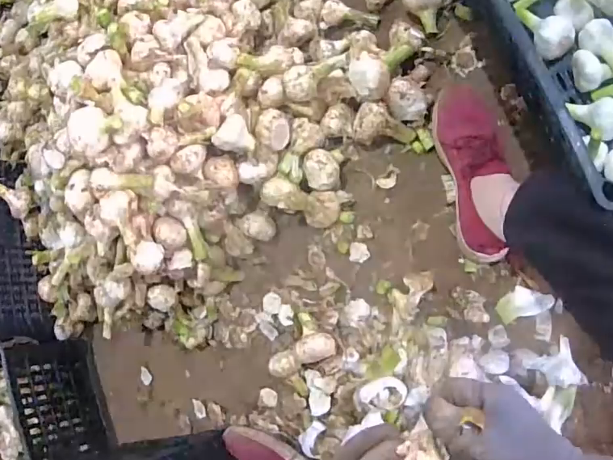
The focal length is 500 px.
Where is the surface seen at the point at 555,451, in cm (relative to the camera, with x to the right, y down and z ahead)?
(16.0, 14.8, 27.5)

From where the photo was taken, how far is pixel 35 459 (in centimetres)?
71.8

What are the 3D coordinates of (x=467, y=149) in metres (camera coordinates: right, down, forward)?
(0.196, -0.100, 0.584)

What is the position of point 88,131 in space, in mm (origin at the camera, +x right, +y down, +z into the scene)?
(-287, -126, 591)

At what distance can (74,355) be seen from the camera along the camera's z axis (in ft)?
3.04

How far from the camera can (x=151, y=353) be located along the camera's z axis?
88.4 cm

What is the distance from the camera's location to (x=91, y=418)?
885mm

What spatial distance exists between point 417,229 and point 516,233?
0.635ft

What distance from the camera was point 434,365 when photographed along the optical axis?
0.64 metres

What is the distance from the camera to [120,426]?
89.8 cm

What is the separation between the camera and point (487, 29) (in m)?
0.67

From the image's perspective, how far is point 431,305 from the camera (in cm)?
67.4

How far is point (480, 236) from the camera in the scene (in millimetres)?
617
